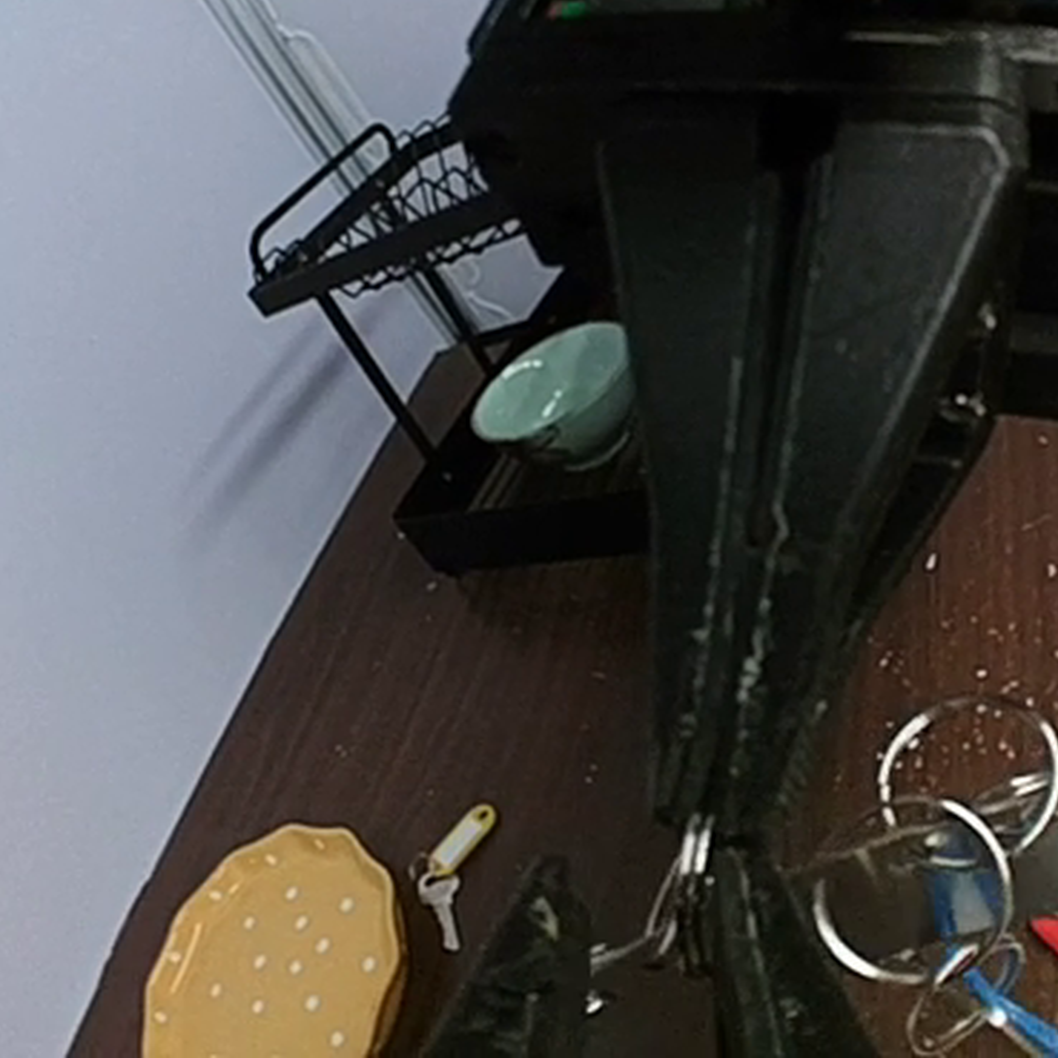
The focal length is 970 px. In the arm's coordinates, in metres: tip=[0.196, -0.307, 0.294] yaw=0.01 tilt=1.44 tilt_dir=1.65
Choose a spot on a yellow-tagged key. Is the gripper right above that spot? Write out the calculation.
Yellow-tagged key: pixel (448, 852)
Going straight down, the gripper lands: below the picture
Offset right in the picture ~ -0.266 m
Offset up in the picture ~ 0.204 m
Picture right, in the arm's axes = (cos(yaw), sin(yaw)) = (cos(0.01), sin(0.01)) = (1.000, 0.010)
Picture up, in the arm's axes = (-sin(yaw), cos(yaw)) = (-0.010, 1.000)
Move = offset right * picture right + offset up * picture up = -0.266 * (1.000, 0.010) + 0.204 * (-0.010, 1.000) = (-0.268, 0.201) m
Goal = tip + move = (0.196, -0.307) + (-0.268, 0.201) = (-0.072, -0.106) m
Length of the move = sqrt((-0.268)**2 + 0.201**2) = 0.335 m
Lined up (within 0.02 m)? 0.335 >= 0.02, so no
